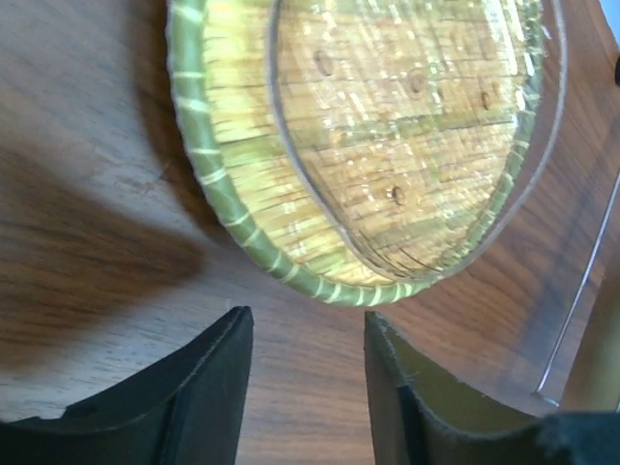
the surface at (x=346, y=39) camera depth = 16.3 cm
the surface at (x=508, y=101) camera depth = 21.5 cm
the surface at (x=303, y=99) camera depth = 15.7 cm
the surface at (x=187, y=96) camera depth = 12.3 cm
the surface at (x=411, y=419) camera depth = 6.8 cm
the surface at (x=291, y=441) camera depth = 20.5 cm
